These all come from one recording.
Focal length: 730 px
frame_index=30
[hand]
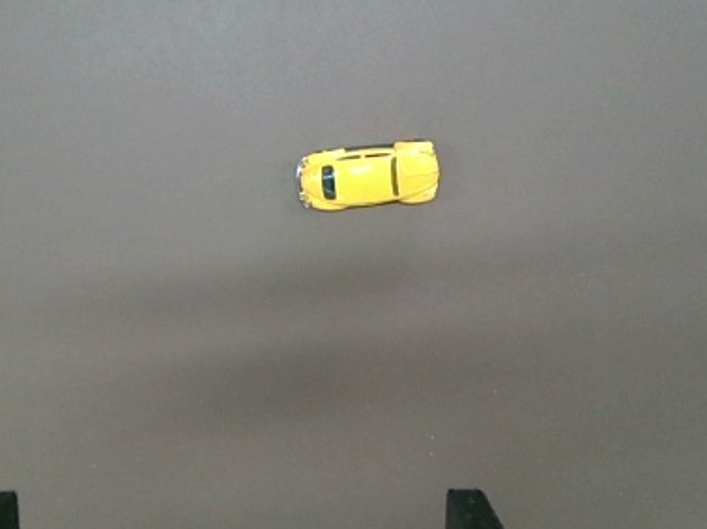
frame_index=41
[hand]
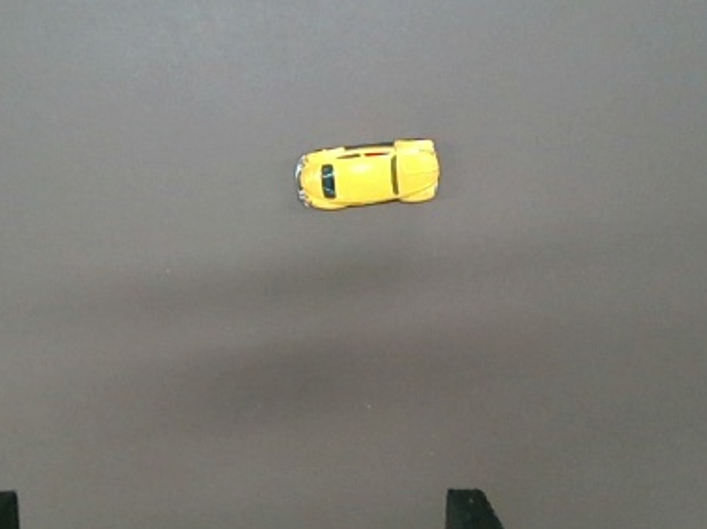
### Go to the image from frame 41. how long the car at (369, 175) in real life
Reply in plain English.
About 4.3 inches.

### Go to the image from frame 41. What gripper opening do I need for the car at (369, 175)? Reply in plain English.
1.7 inches, roughly.

